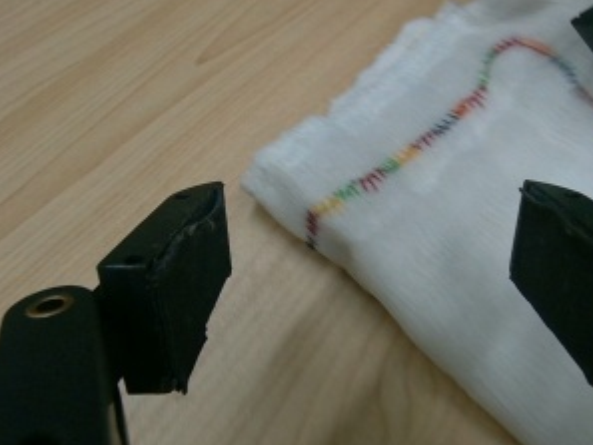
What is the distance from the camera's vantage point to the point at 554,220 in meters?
0.077

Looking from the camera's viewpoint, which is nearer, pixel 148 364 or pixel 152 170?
pixel 148 364

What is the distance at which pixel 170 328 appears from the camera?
76 millimetres

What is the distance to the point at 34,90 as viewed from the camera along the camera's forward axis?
187 mm

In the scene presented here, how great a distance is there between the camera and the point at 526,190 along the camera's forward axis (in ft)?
0.279

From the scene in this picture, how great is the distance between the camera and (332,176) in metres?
0.134

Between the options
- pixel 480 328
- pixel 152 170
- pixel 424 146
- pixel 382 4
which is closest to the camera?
pixel 480 328

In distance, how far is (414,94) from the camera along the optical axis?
0.503ft

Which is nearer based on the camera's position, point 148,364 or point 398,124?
point 148,364

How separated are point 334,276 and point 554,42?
4.69 inches

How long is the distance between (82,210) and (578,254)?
15.1 centimetres

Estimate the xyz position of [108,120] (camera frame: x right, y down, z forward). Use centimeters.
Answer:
(-7.1, -3.9, 17.5)

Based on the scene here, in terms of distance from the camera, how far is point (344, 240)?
0.126m

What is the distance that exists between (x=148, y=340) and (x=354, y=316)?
0.069 meters

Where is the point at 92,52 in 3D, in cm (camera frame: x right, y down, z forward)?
(-8.5, -7.2, 19.3)

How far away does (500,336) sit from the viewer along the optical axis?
0.115m

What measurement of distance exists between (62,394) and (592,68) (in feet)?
0.585

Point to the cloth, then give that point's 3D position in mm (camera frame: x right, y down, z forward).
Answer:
(522, 132), at (77, -31, 140)
